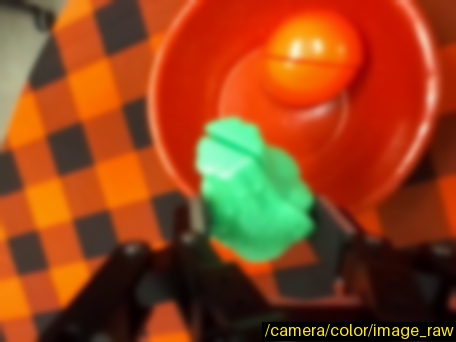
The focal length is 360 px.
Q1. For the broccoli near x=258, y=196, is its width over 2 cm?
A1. Yep

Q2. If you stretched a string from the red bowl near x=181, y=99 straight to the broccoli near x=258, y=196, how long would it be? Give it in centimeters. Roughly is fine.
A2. 13 cm

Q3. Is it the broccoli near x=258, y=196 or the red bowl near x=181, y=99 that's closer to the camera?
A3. The broccoli

